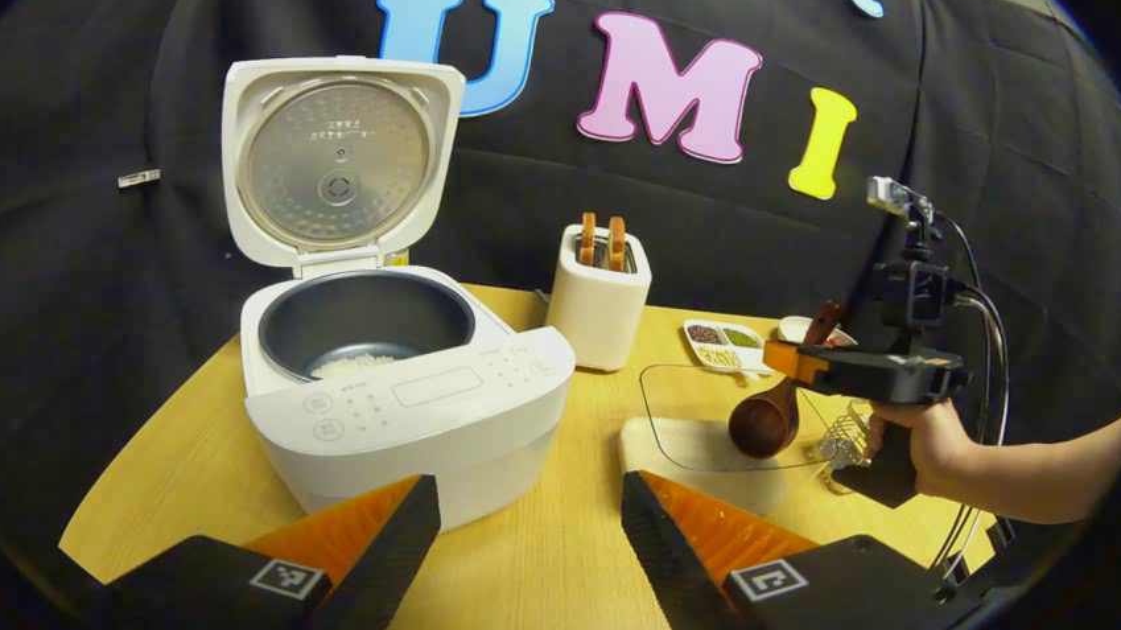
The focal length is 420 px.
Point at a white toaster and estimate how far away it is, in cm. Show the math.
Pixel: (600, 301)
Edges: (554, 283), (646, 302)
Span in pixels = √((646 − 554)² + (302 − 283)²) = 94 px
Physical span ≈ 12.0 cm
Distance = focal length × physical span ÷ span in pixels = 420 × 12.0 ÷ 94 = 53.6 cm
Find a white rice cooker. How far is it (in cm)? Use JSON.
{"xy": [412, 420], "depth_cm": 21.0}
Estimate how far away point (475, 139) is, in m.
0.709
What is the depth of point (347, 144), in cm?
36.1
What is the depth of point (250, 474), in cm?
30.6
